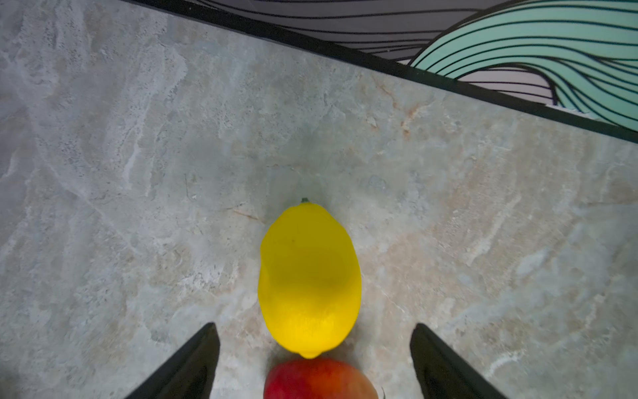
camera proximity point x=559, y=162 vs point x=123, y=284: point x=123, y=284
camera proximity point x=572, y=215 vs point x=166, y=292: point x=166, y=292
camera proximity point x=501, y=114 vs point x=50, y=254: point x=50, y=254
